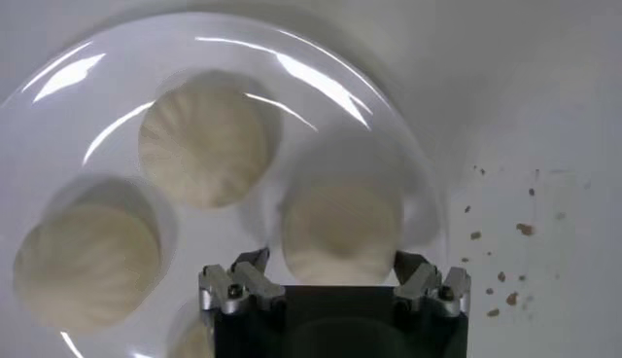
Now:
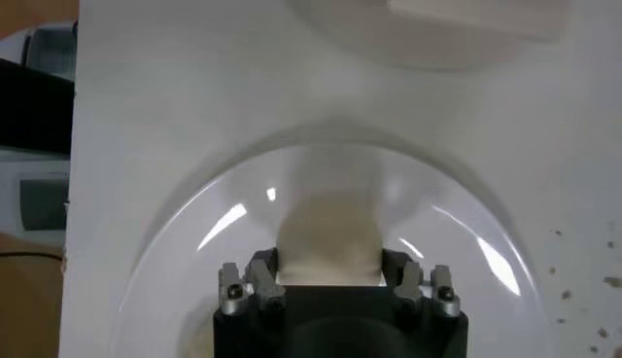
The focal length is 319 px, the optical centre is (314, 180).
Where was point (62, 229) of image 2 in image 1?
out of view
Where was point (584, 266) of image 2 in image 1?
[500, 209]
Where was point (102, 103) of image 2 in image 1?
out of view
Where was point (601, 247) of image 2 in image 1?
[521, 193]
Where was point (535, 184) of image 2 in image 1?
[469, 115]
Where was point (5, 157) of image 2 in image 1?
out of view
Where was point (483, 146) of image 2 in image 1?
[423, 63]
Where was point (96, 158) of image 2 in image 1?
out of view
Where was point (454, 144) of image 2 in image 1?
[391, 55]
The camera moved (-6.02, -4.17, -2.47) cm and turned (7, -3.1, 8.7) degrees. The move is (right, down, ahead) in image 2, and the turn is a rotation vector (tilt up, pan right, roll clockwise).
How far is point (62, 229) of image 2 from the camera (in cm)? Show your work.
Match in image 1: out of view, so can't triangulate
Depth by eye ≈ 75.3 cm
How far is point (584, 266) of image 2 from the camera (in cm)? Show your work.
Match in image 1: (500, 209)
Lens distortion: small
With the camera's turn undone = (500, 209) rotated by (-7, 3.1, -8.7) degrees = (532, 219)
Disparity in x = 532 - 584 = -52 px
Pixels from centre = 532 - 314 = 218 px
Depth = (focal length · move right - pixels from centre · move ahead) / disparity = (319 · (-6.02) - 218 · (-2.47)) / (-52) = (-1920.38 - (-538.46)) / (-52) = -1381.92 / (-52) = 26.6 cm
